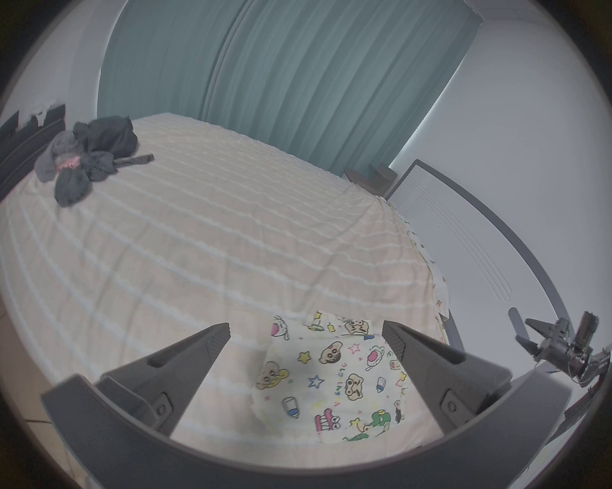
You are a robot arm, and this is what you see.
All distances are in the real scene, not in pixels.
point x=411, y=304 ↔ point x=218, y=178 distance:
30.7 inches
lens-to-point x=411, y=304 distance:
17.3 inches
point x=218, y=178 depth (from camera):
21.1 inches
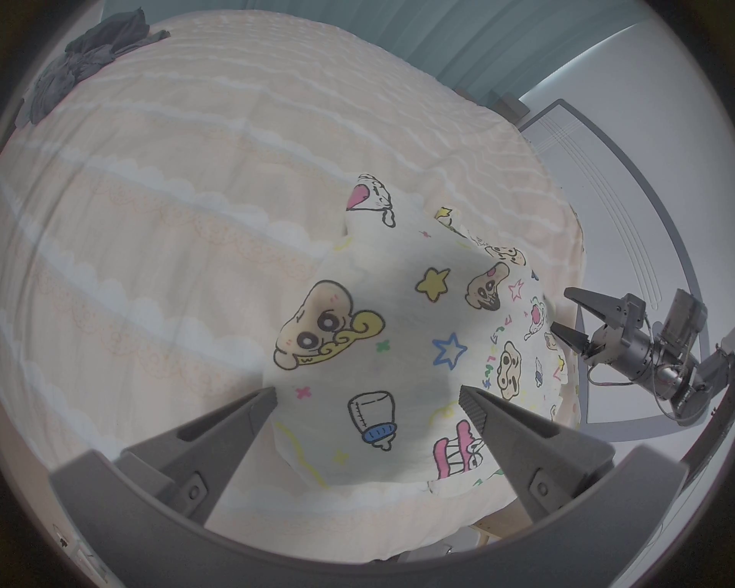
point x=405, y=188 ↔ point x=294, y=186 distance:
4.3 inches
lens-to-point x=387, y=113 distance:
9.0 inches
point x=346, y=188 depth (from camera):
5.9 inches
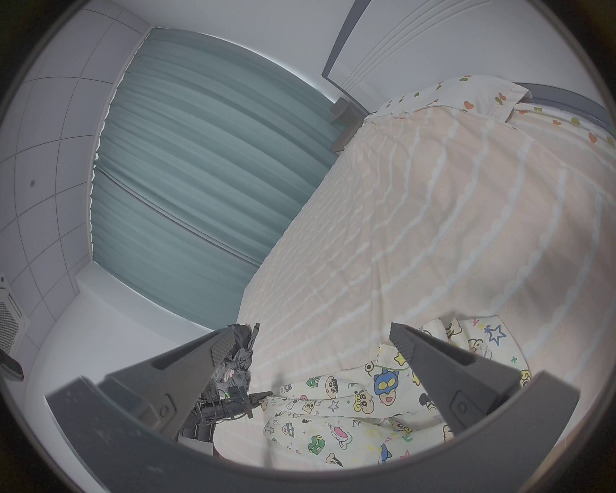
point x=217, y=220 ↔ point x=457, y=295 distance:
71.1 inches
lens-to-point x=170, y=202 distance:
54.1 inches
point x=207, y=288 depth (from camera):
74.8 inches
